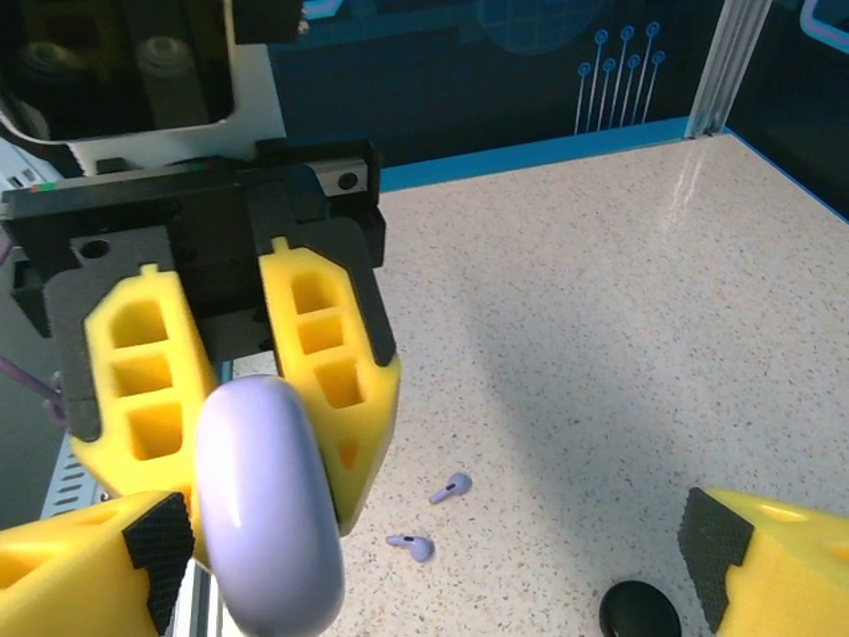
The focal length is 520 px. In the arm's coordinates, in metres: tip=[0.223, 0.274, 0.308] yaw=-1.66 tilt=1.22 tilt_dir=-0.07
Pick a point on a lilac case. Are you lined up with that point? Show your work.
Lilac case: pixel (265, 524)
Spot straight below the gripper: below the picture
Offset right in the picture ≈ -0.026 m
Offset up in the picture ≈ -0.006 m (as if seen from straight overhead; perspective puts the point's pixel above the landing spot)
Picture right, in the arm's axes = (cos(yaw), sin(yaw)) = (cos(-1.66), sin(-1.66)) = (-0.089, -0.996)
Picture up, in the arm's axes = (-sin(yaw), cos(yaw)) = (0.996, -0.089)
Move = offset right × picture right + offset up × picture up = -0.026 × (-0.089, -0.996) + (-0.006) × (0.996, -0.089) = (-0.004, 0.026) m
New position = tip + move = (0.223, 0.274) + (-0.004, 0.026) = (0.219, 0.300) m
Distance to move = √((-0.004)² + 0.026²) = 0.026 m
Lined up (within 0.02 m)? 0.026 ≥ 0.02, so no
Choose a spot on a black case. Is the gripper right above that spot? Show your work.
Black case: pixel (641, 612)
Spot straight below the gripper: below the picture
Offset right in the picture ≈ 0.122 m
Offset up in the picture ≈ 0.054 m
Picture right, in the arm's axes = (cos(yaw), sin(yaw)) = (cos(-1.66), sin(-1.66)) = (-0.089, -0.996)
Picture up, in the arm's axes = (-sin(yaw), cos(yaw)) = (0.996, -0.089)
Move = offset right × picture right + offset up × picture up = 0.122 × (-0.089, -0.996) + 0.054 × (0.996, -0.089) = (0.043, -0.126) m
New position = tip + move = (0.223, 0.274) + (0.043, -0.126) = (0.266, 0.148) m
Distance to move = √(0.043² + (-0.126)²) = 0.133 m
Lined up (within 0.02 m)? 0.133 ≥ 0.02, so no
